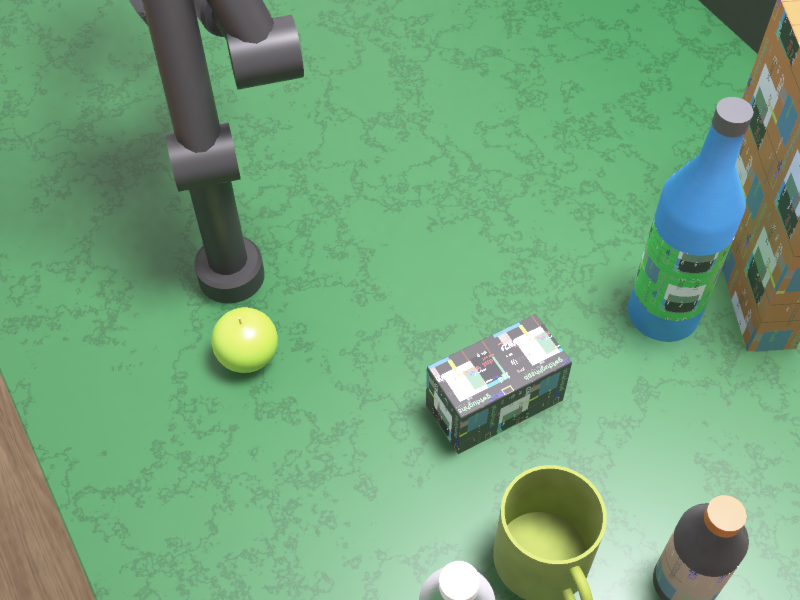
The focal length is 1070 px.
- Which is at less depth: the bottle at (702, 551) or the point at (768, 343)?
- the bottle at (702, 551)
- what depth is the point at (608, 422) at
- around 106.3 cm
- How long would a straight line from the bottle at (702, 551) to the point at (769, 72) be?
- around 45.0 cm
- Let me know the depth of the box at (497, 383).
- around 100.1 cm
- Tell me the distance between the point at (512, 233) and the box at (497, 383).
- around 25.1 cm
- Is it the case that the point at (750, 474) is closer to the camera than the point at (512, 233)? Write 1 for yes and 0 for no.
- 1
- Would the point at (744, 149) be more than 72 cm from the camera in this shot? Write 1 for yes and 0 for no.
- 1
